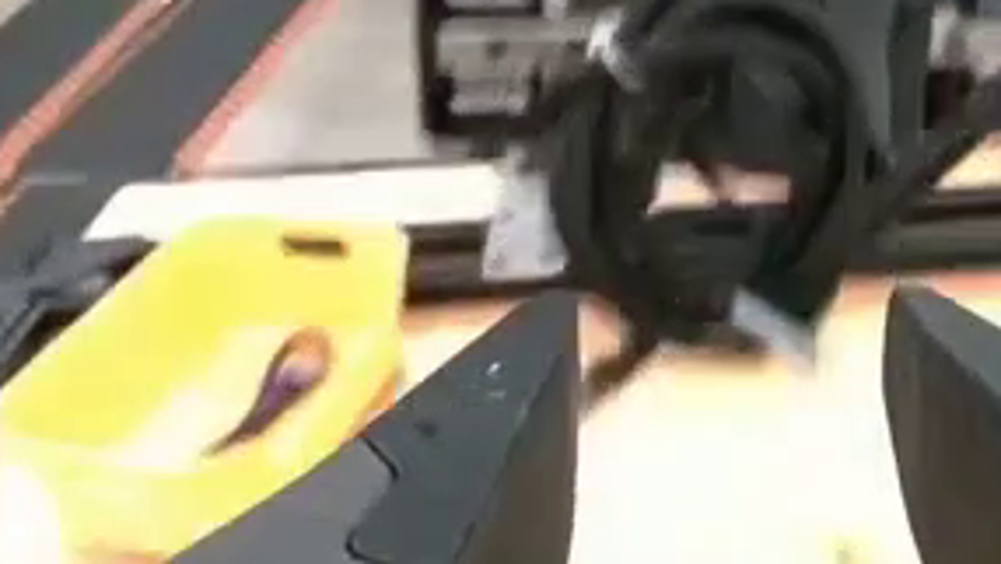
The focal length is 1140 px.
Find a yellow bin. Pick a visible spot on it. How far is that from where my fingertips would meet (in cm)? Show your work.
Where the fingertips would meet: at (733, 351), depth ≈ 11.0 cm
Yellow bin: at (225, 369), depth ≈ 65.9 cm
Forward = object depth − fingertip depth = 65.9 − 11.0 = 54.9 cm
Right of the fingertips ≈ -24.4 cm
Down from the fingertips ≈ 10.7 cm
Straight-line distance = √(forward² + right² + down²) = √(54.9² + (-24.4)² + 10.7²) = 61.0 cm
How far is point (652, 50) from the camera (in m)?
0.265
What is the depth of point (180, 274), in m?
0.644
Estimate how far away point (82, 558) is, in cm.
54.1
